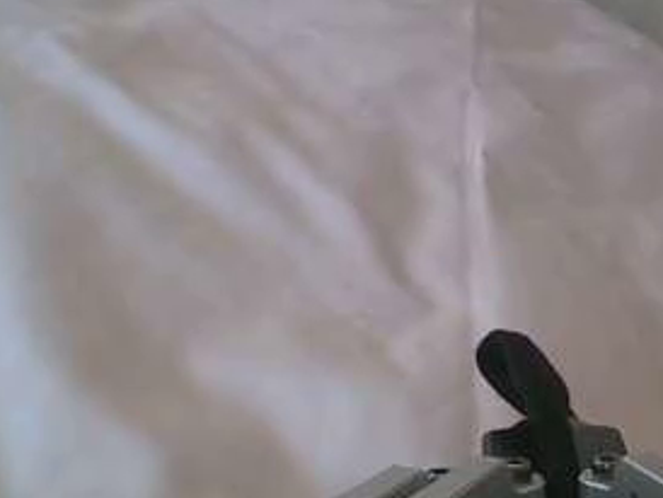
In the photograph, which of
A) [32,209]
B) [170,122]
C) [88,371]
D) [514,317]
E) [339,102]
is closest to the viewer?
[88,371]

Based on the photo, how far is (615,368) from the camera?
0.366m

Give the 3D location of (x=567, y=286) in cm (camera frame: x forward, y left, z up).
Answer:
(41.1, -10.4, -1.7)

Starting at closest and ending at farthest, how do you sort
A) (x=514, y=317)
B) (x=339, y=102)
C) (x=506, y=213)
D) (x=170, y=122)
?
(x=514, y=317) → (x=170, y=122) → (x=506, y=213) → (x=339, y=102)

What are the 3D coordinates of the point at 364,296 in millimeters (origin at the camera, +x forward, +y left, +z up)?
(347, -13, -17)

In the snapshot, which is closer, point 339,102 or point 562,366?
point 562,366

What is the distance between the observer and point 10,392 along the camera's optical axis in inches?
9.80

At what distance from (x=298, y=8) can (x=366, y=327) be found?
1.269ft

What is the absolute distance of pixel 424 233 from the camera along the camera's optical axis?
0.406 m

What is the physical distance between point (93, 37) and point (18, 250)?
0.195 metres

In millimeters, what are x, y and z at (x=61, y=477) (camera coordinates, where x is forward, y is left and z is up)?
(231, 60, -52)

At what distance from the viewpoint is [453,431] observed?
0.290 meters

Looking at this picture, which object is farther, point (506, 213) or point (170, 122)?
point (506, 213)

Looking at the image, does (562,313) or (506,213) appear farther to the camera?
(506,213)

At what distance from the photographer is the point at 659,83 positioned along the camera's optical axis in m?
0.930

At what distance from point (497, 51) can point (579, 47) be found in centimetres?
21.6

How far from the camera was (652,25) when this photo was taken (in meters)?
3.206

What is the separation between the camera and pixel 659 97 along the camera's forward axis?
871 millimetres

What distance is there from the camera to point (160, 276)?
31.7cm

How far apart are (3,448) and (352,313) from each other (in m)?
0.132

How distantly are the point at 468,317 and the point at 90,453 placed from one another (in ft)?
0.511

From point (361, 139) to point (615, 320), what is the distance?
0.524ft

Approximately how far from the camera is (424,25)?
28.53 inches
